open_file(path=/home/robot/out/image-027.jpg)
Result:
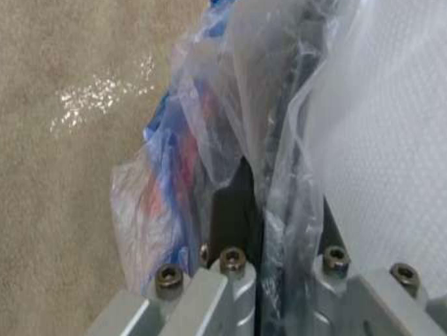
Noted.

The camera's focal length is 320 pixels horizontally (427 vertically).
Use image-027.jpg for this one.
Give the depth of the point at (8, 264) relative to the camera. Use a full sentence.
The point at (8, 264) has a depth from the camera of 37.7 cm.
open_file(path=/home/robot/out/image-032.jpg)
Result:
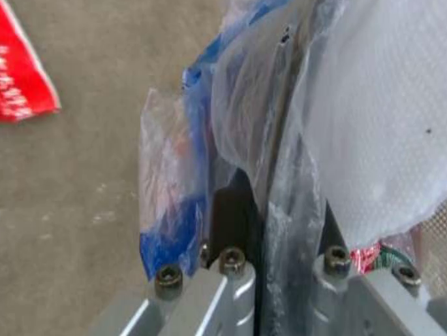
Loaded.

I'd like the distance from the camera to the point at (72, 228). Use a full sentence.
Looking through the camera, the point at (72, 228) is about 45.7 cm away.
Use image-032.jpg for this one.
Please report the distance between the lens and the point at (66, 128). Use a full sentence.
The depth at the point at (66, 128) is 46.8 cm.
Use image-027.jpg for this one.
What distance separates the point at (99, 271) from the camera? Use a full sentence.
The point at (99, 271) sits 41.1 cm from the camera.
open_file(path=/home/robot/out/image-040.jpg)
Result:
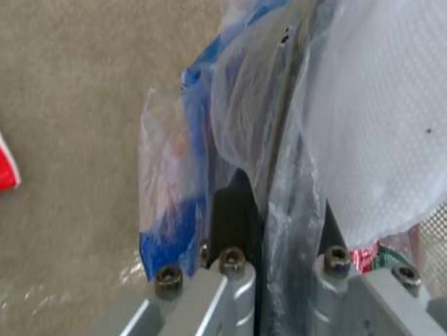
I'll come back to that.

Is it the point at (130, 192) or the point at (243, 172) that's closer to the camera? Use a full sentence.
Of the point at (130, 192) and the point at (243, 172), the lower depth value goes to the point at (243, 172).
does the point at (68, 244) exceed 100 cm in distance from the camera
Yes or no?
No
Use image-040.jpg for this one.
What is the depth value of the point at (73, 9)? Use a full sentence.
The distance from the camera to the point at (73, 9) comes out to 49.2 cm.
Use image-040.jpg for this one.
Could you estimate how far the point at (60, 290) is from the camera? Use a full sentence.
The depth of the point at (60, 290) is 44.2 cm.
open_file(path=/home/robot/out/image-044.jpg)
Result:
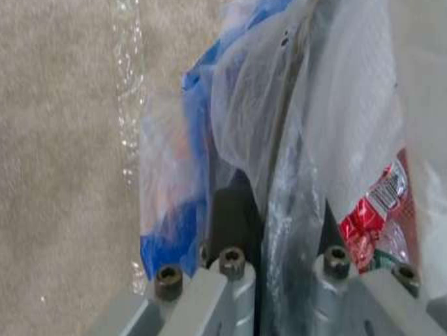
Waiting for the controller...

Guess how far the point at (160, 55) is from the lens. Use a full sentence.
The distance from the camera to the point at (160, 55) comes out to 51.0 cm.
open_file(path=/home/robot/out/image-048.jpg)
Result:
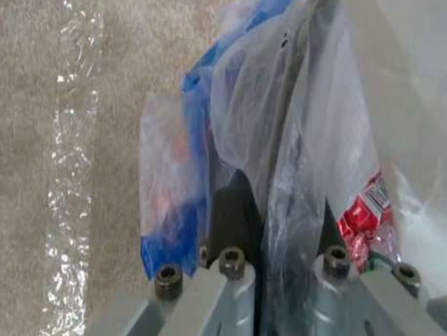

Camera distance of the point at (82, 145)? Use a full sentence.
The z-distance from the camera to the point at (82, 145) is 36.0 cm.
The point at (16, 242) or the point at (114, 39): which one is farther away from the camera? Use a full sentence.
Of the point at (16, 242) and the point at (114, 39), the more distant from the viewpoint is the point at (114, 39).
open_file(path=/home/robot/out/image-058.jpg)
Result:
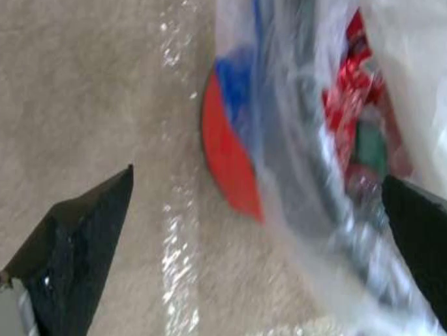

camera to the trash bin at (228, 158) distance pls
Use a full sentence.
The distance between the lens and the trash bin at (228, 158) is 39.5 cm.
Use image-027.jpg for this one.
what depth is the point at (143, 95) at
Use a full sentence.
From the lens, the point at (143, 95) is about 45.6 cm away.
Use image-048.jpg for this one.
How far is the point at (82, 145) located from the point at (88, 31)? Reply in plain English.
Straight-line distance, the point at (82, 145) to the point at (88, 31): 9.8 cm.
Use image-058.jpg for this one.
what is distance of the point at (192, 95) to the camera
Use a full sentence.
The distance between the lens and the point at (192, 95) is 40.1 cm.
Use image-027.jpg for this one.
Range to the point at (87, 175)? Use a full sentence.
Along the camera's viewing axis, the point at (87, 175) is 41.8 cm out.
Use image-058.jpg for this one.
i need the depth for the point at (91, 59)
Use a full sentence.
The distance from the camera to the point at (91, 59) is 36.5 cm.
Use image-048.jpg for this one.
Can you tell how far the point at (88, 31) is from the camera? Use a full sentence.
The camera sees the point at (88, 31) at a depth of 37.1 cm.
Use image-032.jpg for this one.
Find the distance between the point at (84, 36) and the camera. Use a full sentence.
Looking through the camera, the point at (84, 36) is about 49.1 cm away.
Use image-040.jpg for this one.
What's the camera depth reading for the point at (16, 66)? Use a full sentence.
In camera coordinates, the point at (16, 66) has a depth of 45.5 cm.
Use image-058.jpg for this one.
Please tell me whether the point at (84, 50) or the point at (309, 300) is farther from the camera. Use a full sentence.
Depth comparison of the point at (84, 50) and the point at (309, 300): the farther is the point at (309, 300).
